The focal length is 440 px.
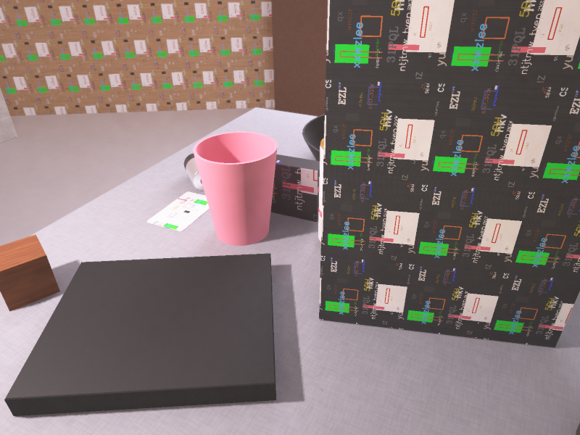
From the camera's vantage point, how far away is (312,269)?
0.465m

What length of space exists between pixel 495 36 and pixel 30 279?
431mm

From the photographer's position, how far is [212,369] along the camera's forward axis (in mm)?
332

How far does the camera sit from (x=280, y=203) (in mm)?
551

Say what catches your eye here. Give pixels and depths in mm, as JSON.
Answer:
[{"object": "cup", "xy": [238, 183], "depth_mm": 450}, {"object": "cube", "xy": [25, 272], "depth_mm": 411}, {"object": "box", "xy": [296, 188], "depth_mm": 530}]

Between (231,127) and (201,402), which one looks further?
(231,127)

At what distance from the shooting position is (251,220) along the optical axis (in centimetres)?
48.4

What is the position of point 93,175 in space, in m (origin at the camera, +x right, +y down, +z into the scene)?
(-1.178, -0.250, 2.649)

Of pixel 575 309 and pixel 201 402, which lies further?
pixel 575 309

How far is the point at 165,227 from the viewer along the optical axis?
0.538 metres

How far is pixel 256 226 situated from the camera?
19.40 inches

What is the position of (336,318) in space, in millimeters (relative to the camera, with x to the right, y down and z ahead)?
(41, 91, 397)

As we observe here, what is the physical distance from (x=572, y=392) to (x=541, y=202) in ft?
0.496

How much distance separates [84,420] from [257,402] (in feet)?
0.411

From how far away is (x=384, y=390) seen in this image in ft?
1.109

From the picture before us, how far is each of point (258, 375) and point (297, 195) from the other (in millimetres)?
255

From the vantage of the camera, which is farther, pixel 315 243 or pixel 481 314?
pixel 315 243

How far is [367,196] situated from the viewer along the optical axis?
0.327 meters
